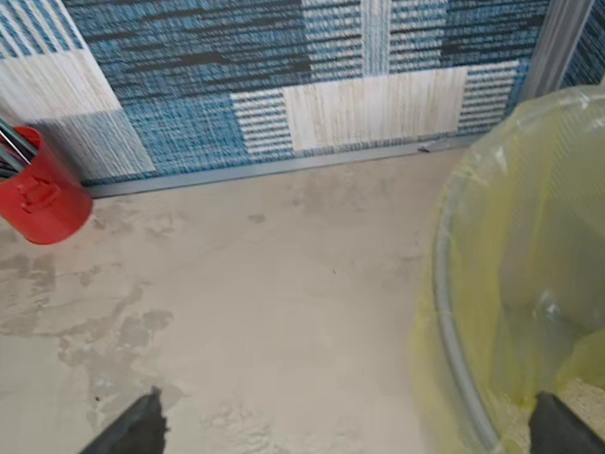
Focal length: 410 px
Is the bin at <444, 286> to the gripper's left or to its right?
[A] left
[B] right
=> B
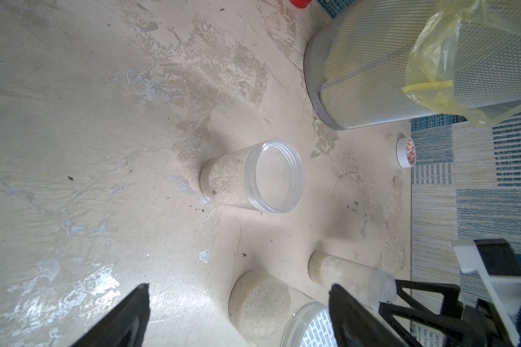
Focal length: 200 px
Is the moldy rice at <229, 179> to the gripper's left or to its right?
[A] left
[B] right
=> A
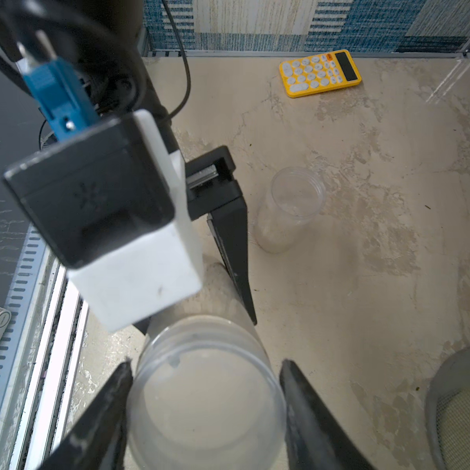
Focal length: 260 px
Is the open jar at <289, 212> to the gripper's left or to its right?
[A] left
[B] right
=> B
